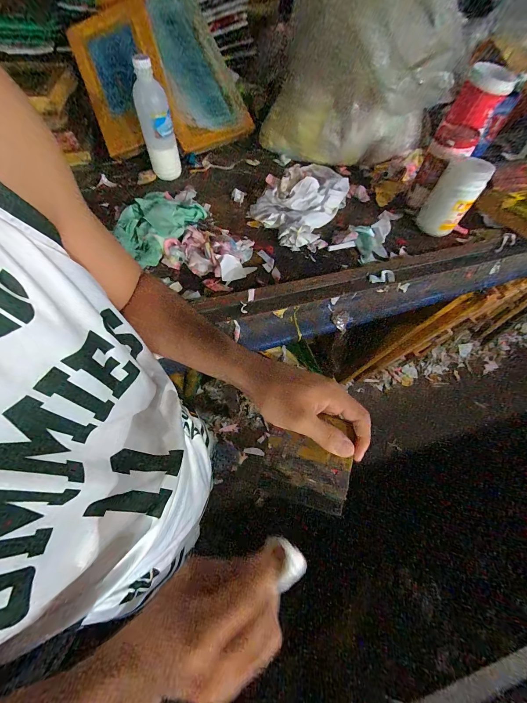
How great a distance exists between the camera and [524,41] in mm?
1018

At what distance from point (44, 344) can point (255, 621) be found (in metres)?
0.24

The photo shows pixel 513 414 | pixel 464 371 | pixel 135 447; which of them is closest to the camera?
pixel 135 447

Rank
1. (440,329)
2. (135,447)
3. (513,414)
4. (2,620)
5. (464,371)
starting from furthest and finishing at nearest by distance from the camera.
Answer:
(464,371)
(513,414)
(440,329)
(135,447)
(2,620)

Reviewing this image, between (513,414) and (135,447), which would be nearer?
(135,447)

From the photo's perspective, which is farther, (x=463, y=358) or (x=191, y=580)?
(x=463, y=358)

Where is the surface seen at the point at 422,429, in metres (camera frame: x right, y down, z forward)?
(0.854, 0.419, 1.499)

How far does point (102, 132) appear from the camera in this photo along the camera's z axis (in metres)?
0.88

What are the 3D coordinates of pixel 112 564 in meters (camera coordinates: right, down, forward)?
(-0.155, 0.219, 0.286)

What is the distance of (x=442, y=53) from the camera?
88.8 cm

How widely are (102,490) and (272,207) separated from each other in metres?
0.75

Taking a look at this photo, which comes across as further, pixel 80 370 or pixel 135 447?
pixel 135 447

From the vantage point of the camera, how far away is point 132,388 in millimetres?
294

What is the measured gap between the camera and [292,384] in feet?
0.90

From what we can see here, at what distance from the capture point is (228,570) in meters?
0.22

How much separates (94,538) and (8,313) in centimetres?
21.7

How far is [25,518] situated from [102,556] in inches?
4.34

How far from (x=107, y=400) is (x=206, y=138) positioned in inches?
42.97

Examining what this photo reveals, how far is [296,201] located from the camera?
28.96 inches

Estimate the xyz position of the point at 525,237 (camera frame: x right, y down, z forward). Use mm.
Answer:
(694, -304, 740)

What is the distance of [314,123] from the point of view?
2.720 ft

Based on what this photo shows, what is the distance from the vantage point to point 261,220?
731mm

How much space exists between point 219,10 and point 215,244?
3.882 feet
